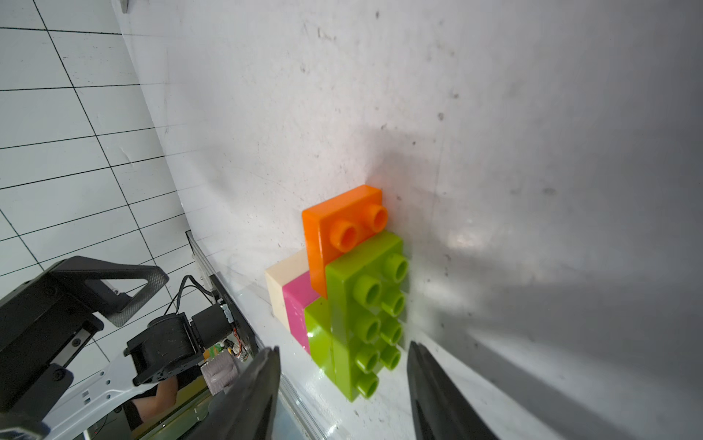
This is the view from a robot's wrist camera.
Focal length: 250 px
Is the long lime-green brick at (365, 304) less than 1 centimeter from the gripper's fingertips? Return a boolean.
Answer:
false
